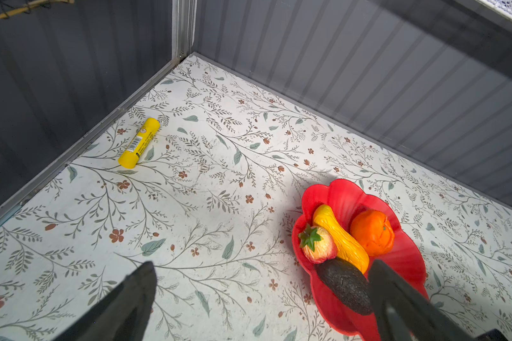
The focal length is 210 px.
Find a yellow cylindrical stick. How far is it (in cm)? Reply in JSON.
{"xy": [137, 146], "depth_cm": 36.0}
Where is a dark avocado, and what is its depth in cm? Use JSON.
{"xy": [338, 274], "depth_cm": 32.8}
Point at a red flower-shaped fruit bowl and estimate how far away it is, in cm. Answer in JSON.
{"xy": [343, 194], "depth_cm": 43.4}
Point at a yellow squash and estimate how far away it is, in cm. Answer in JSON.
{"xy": [351, 252], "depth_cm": 35.7}
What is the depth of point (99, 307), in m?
0.068
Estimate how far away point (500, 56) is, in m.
0.468
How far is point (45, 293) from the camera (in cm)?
24.6
